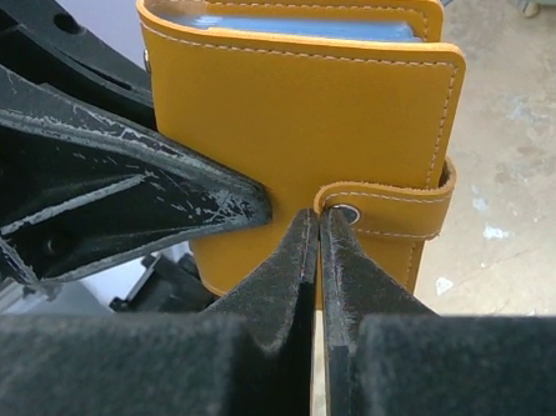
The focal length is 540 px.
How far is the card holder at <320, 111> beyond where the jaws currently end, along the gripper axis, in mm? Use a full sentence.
In the pointing direction, the distance still to close between the jaws and the card holder at <320, 111> is 9 mm.
